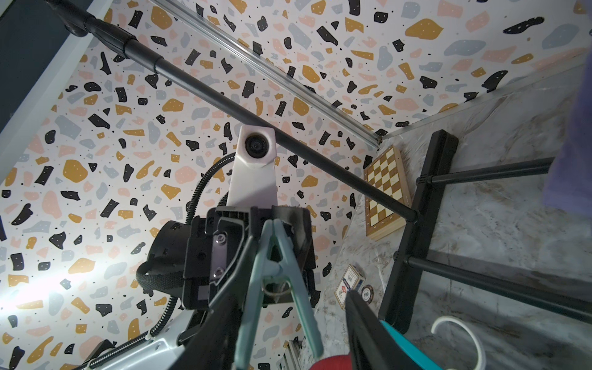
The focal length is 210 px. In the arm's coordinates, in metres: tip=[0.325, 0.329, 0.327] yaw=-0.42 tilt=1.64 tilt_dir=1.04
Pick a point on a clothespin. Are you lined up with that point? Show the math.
Clothespin: pixel (256, 288)
Where the gripper would land if it went straight down: (293, 302)
Error right in the picture ≈ -0.001 m
Error up in the picture ≈ -0.002 m
Picture right, in the arm's axes = (cos(yaw), sin(yaw)) = (cos(-0.42), sin(-0.42)) = (0.913, -0.408)
Picture up, in the arm's axes = (-sin(yaw), cos(yaw)) = (0.408, 0.913)
Move = error right · picture right + error up · picture up = -0.001 · (0.913, -0.408) + (-0.002) · (0.408, 0.913) = (-0.002, -0.001) m
Target = tip + move = (0.325, 0.329) + (-0.002, -0.001) = (0.323, 0.328) m
Distance to move = √((-0.002)² + (-0.001)²) = 0.002 m
Lined up (within 0.02 m)? 0.002 < 0.02, so yes
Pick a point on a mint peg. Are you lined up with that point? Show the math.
Mint peg: pixel (275, 272)
Where the gripper would land if it went straight down: (293, 302)
Error right in the picture ≈ 0.006 m, after correcting for the viewing angle (in raw pixels, the point is left of the landing spot)
Error up in the picture ≈ 0.004 m
Picture right, in the arm's axes = (cos(yaw), sin(yaw)) = (cos(-0.42), sin(-0.42)) = (0.913, -0.408)
Picture up, in the arm's axes = (-sin(yaw), cos(yaw)) = (0.408, 0.913)
Move = error right · picture right + error up · picture up = 0.006 · (0.913, -0.408) + 0.004 · (0.408, 0.913) = (0.007, 0.001) m
Target = tip + move = (0.325, 0.329) + (0.007, 0.001) = (0.332, 0.330) m
Distance to move = √(0.007² + 0.001²) = 0.007 m
Lined up (within 0.02 m)? 0.007 < 0.02, so yes
